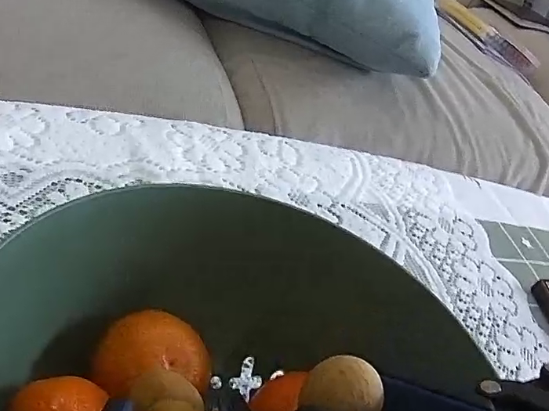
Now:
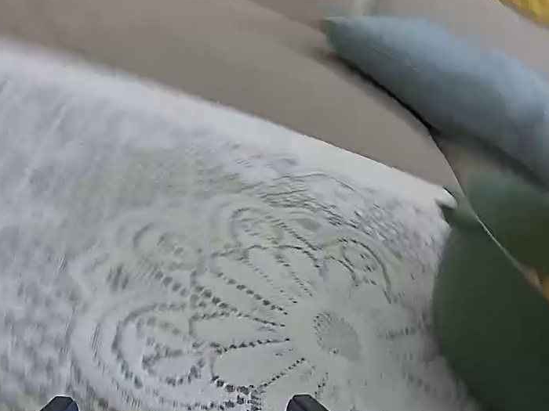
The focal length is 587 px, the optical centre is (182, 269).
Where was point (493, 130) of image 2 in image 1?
[280, 6]
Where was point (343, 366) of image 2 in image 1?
out of view
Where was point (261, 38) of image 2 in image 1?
out of view
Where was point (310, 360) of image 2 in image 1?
out of view
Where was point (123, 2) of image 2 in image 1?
out of view
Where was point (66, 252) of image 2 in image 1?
out of view
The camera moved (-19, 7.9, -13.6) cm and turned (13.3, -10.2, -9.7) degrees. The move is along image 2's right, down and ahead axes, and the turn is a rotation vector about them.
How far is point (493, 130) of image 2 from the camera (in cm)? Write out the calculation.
In image 1: (280, 6)
Lens distortion: too large to triangulate
Depth ≈ 69.8 cm
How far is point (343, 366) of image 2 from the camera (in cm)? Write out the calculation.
In image 1: out of view, so can't triangulate
Depth ≈ 27.3 cm
